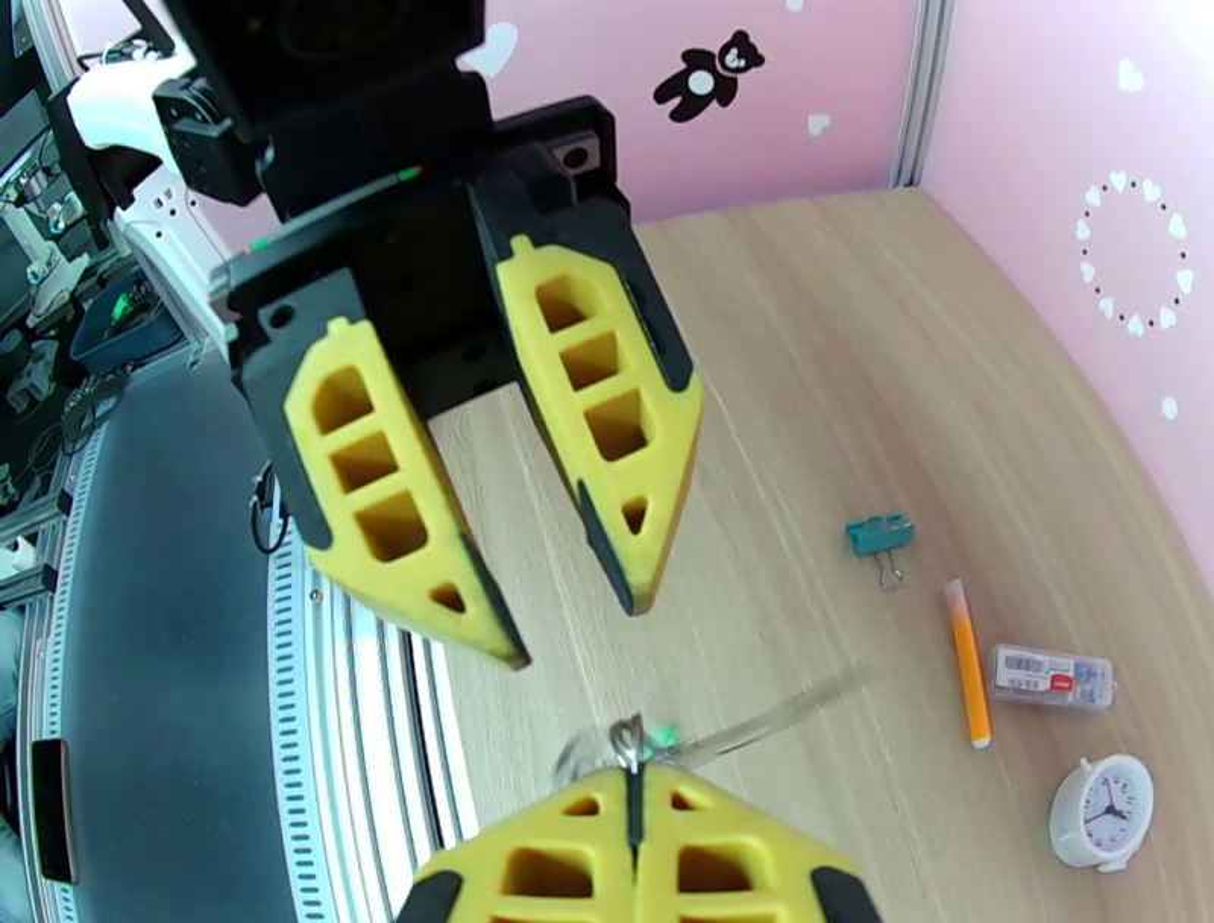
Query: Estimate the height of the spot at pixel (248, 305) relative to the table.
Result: 0.378 m
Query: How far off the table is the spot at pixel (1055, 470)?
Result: 0.000 m
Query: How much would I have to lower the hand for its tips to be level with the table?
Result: 0.344 m
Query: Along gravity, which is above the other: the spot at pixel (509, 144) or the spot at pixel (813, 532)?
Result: The spot at pixel (509, 144)
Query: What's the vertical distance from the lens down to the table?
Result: 0.446 m
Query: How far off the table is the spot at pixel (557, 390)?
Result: 0.366 m
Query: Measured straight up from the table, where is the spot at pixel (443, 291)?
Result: 0.361 m
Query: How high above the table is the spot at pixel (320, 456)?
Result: 0.368 m
